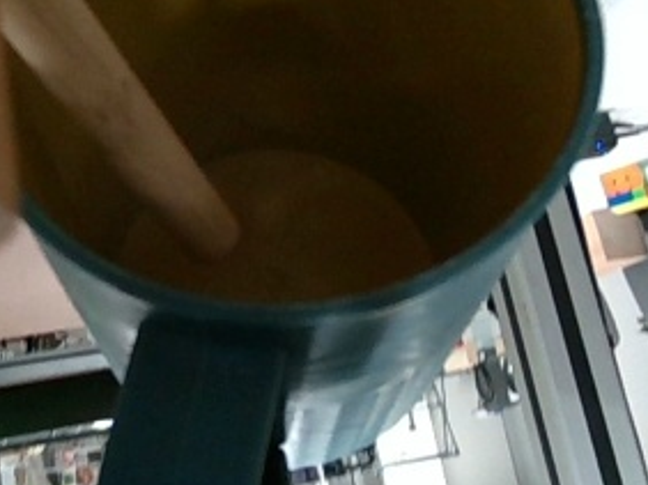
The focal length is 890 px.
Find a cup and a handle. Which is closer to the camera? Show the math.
Cup: pixel (357, 19), depth: about 16.0 cm
Handle: pixel (47, 19), depth: about 11.4 cm
Comparison: 11.4 < 16.0
Closer: handle
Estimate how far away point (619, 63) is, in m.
0.905
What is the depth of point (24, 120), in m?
0.126
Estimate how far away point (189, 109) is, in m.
0.179
